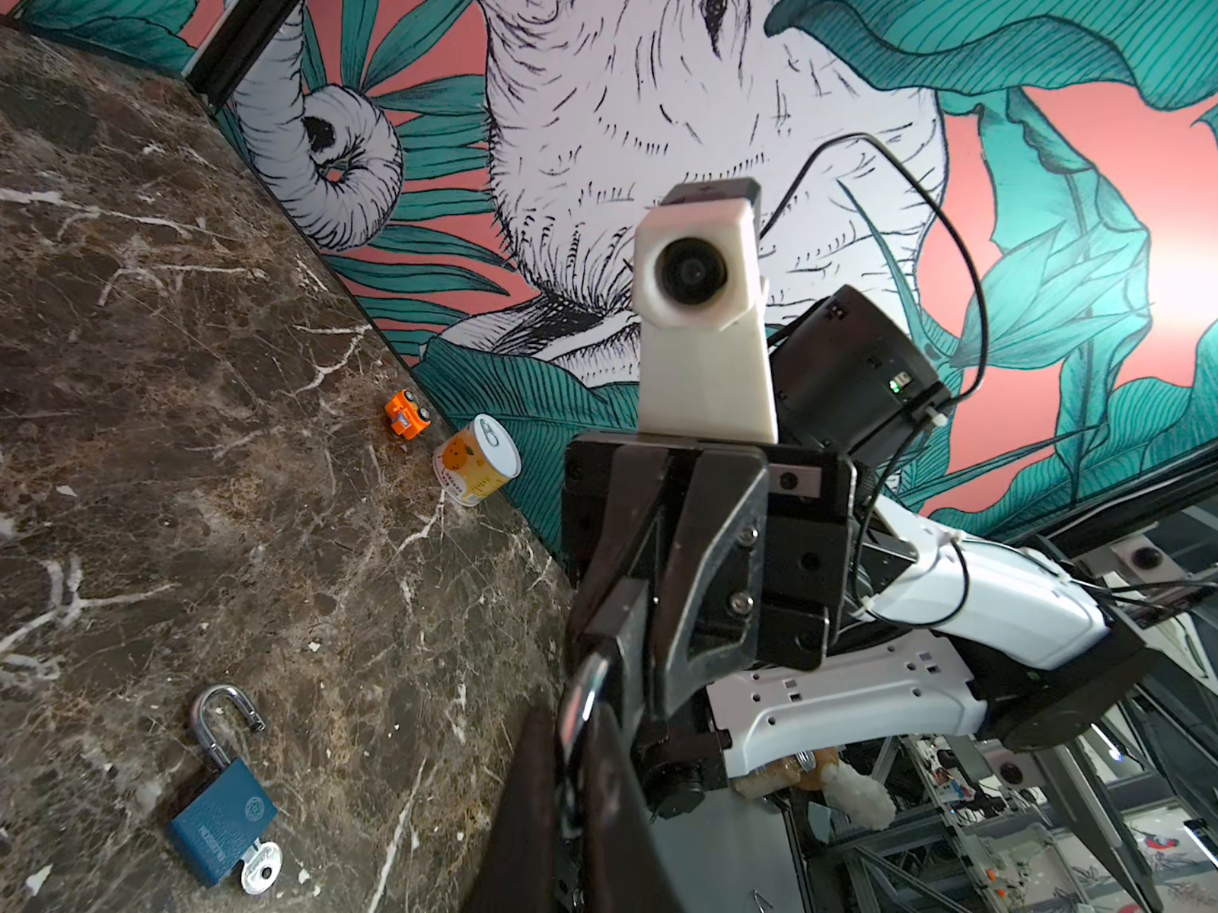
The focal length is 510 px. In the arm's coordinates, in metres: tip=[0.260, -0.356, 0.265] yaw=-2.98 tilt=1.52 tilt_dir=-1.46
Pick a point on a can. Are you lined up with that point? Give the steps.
Can: at (478, 461)
Spot straight below the gripper: below the image
Error right in the image: about 0.092 m
Error up in the image: about 0.394 m
Image right, in the arm's axes = (cos(yaw), sin(yaw)) = (cos(-2.98), sin(-2.98)) = (-0.987, -0.161)
Image up, in the arm's axes = (-sin(yaw), cos(yaw)) = (0.161, -0.987)
Move = error right * image right + error up * image up = 0.092 * (-0.987, -0.161) + 0.394 * (0.161, -0.987) = (-0.027, -0.404) m
New position = tip + move = (0.260, -0.356) + (-0.027, -0.404) = (0.233, -0.760) m
Length of the move = sqrt((-0.027)^2 + (-0.404)^2) = 0.405 m
Lined up (within 0.02 m)? 0.405 >= 0.02, so no
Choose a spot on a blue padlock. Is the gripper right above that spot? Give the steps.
Blue padlock: at (219, 825)
Spot straight below the gripper: below the image
Error right in the image: about 0.029 m
Error up in the image: about 0.068 m
Image right, in the arm's axes = (cos(yaw), sin(yaw)) = (cos(-2.98), sin(-2.98)) = (-0.987, -0.161)
Image up, in the arm's axes = (-sin(yaw), cos(yaw)) = (0.161, -0.987)
Move = error right * image right + error up * image up = 0.029 * (-0.987, -0.161) + 0.068 * (0.161, -0.987) = (-0.018, -0.072) m
New position = tip + move = (0.260, -0.356) + (-0.018, -0.072) = (0.242, -0.428) m
Length of the move = sqrt((-0.018)^2 + (-0.072)^2) = 0.074 m
Lined up (within 0.02 m)? 0.074 >= 0.02, so no
